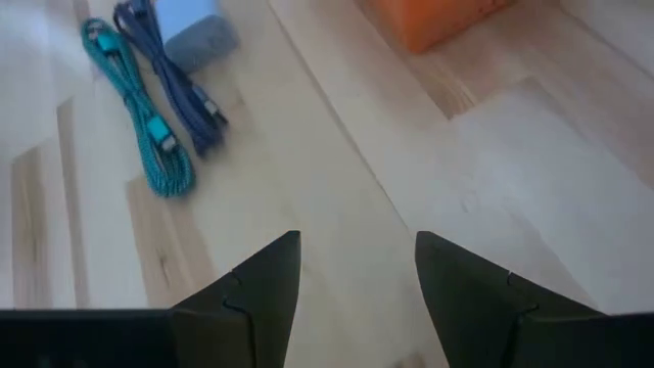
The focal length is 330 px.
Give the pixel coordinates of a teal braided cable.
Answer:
[138,121]

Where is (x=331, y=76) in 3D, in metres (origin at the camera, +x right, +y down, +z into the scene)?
(0.002, -0.060, 0.180)

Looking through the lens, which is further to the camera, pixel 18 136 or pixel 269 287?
pixel 18 136

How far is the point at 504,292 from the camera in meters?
0.07

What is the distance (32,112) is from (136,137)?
0.11m

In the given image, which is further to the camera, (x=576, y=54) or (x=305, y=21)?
(x=305, y=21)

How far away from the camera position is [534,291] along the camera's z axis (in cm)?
6.6

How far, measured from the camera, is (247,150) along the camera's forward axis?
17.9 centimetres

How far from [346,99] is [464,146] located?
0.207 ft

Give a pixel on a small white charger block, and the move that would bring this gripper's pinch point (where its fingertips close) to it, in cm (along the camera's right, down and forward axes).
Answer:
(194, 25), offset (-8.7, -11.1, 8.0)

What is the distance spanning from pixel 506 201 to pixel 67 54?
328 mm

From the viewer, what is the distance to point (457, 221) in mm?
136

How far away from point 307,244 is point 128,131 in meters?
0.15

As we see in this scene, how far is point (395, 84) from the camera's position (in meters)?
0.17

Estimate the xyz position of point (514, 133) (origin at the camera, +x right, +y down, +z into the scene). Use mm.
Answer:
(80, -23, 142)

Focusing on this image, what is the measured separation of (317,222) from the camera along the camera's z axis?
0.15 meters

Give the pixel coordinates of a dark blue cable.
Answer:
[175,92]

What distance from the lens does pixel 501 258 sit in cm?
12.7

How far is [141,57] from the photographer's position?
23.1cm

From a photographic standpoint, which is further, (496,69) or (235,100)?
(235,100)
